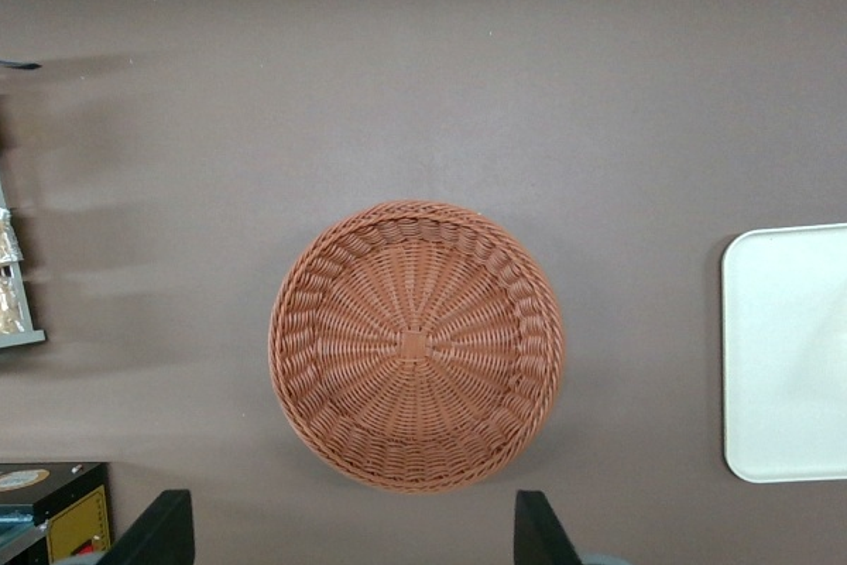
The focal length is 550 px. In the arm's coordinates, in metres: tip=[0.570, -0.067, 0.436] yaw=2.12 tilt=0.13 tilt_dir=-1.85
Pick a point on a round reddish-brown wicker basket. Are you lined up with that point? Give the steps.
Round reddish-brown wicker basket: at (418, 338)
Where the gripper would land: (420, 345)
Gap right in the image ≈ -0.002 m
Gap up in the image ≈ 0.007 m
Image right, in the arm's axes = (cos(yaw), sin(yaw)) = (cos(2.12), sin(2.12)) = (-0.522, 0.853)
Image up, in the arm's axes = (-sin(yaw), cos(yaw)) = (-0.853, -0.522)
Move = gap right · image right + gap up · image up = -0.002 · (-0.522, 0.853) + 0.007 · (-0.853, -0.522) = (-0.005, -0.005) m
Goal = tip + move = (0.570, -0.067) + (-0.005, -0.005) = (0.565, -0.072) m
Distance to move = √((-0.005)² + (-0.005)²) = 0.007 m
Lined up (within 0.02 m)? 0.007 < 0.02, so yes
